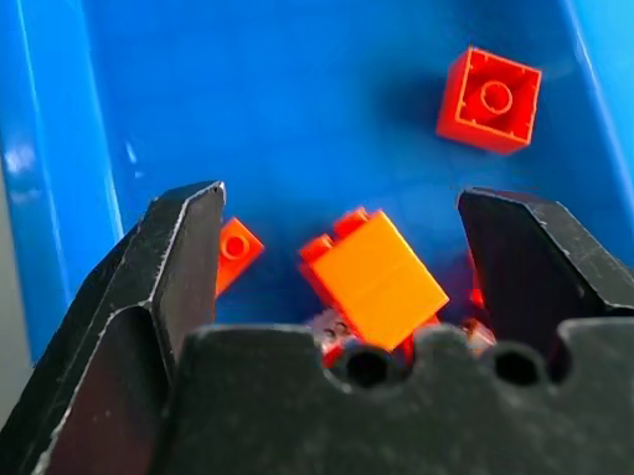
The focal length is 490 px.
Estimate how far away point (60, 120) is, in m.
0.131
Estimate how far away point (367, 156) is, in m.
0.190
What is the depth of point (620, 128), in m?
0.198
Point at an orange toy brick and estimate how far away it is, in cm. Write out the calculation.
Location: (365, 273)
Endpoints: (336, 307), (411, 250)
Span in pixels = √((411 - 336)² + (307 - 250)²) = 94 px
Real span ≈ 3.0 cm
Distance = focal length · real span / span in pixels = 490 · 3.0 / 94 = 15.6 cm
